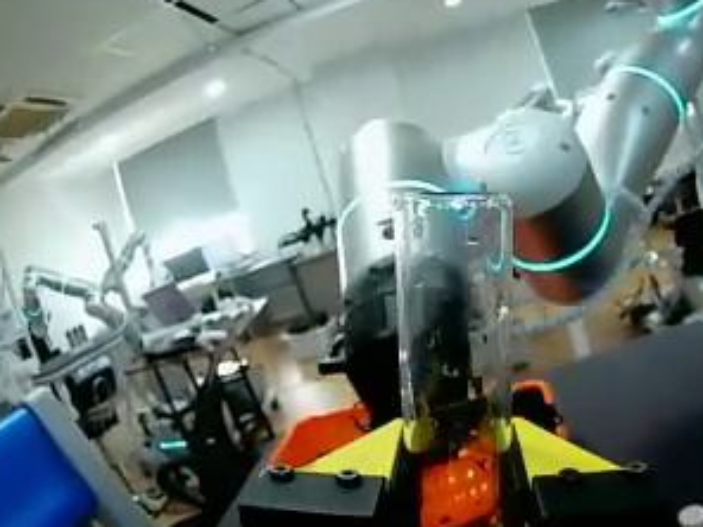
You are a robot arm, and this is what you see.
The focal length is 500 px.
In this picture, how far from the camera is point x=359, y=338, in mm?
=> Approximately 252 millimetres.
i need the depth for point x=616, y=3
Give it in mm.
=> Looks like 1888 millimetres.
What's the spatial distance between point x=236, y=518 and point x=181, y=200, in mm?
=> Around 5782 millimetres, point to point.
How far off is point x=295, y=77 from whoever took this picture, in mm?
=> Point x=295, y=77 sits about 5116 millimetres away.
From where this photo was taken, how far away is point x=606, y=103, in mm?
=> It's 440 millimetres away.
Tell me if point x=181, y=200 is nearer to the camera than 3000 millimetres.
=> No.
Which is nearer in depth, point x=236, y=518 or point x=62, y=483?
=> Point x=62, y=483, by the look of it.
